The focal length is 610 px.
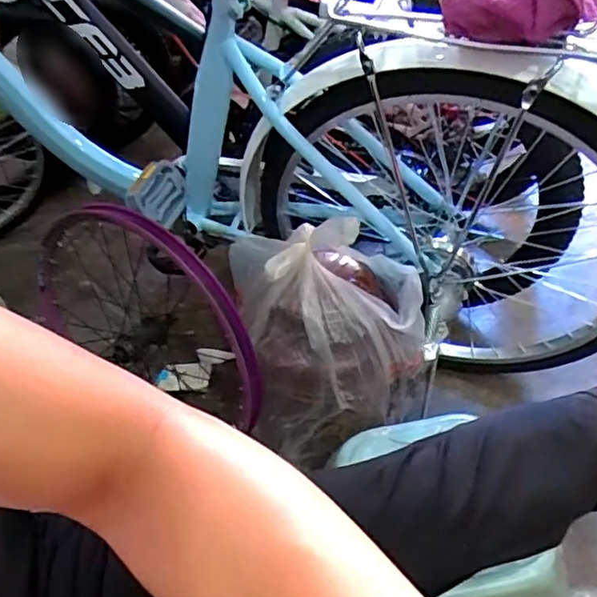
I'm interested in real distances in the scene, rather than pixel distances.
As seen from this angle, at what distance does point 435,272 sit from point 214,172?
41.4 centimetres

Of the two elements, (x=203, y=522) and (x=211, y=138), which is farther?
(x=211, y=138)

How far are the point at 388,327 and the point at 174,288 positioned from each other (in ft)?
1.868

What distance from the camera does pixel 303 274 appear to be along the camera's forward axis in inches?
30.30

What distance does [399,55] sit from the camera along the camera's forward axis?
2.196ft

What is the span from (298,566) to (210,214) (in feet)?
2.721

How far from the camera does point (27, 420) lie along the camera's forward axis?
276mm

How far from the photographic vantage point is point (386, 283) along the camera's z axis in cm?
83.7

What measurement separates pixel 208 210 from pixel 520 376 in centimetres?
59.9

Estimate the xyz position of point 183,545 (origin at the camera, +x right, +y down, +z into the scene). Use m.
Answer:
(-0.054, 0.116, 0.291)

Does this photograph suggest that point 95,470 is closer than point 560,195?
Yes

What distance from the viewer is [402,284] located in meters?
0.826

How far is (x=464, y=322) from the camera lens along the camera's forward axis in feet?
3.760

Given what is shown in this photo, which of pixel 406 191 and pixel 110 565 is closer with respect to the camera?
pixel 110 565

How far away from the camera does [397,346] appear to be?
0.814 m

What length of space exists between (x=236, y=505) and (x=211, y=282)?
49.8cm

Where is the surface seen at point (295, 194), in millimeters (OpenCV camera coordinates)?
(-4, -163, 956)

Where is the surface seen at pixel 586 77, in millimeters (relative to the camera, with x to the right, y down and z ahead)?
(293, -224, 613)

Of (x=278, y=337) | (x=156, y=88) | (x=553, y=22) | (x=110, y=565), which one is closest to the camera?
(x=110, y=565)

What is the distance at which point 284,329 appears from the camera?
2.553 feet

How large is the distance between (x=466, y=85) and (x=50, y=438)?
58.1 centimetres

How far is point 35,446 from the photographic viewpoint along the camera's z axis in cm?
28.1

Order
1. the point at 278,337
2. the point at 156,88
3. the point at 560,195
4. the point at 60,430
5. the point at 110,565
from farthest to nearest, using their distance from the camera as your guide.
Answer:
the point at 156,88 > the point at 560,195 > the point at 278,337 > the point at 110,565 > the point at 60,430
